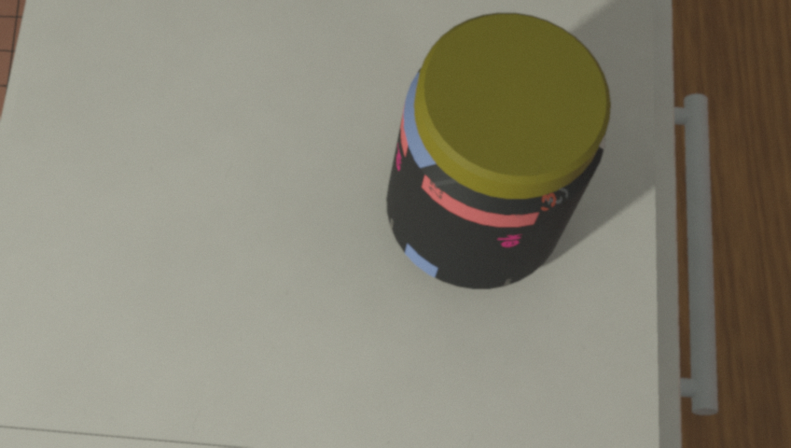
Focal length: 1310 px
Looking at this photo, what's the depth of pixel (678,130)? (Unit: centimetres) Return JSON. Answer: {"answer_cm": 172.9}
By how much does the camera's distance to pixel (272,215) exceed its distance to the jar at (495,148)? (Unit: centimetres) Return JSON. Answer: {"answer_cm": 8.8}
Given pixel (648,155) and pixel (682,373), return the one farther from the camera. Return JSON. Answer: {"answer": "pixel (682,373)"}
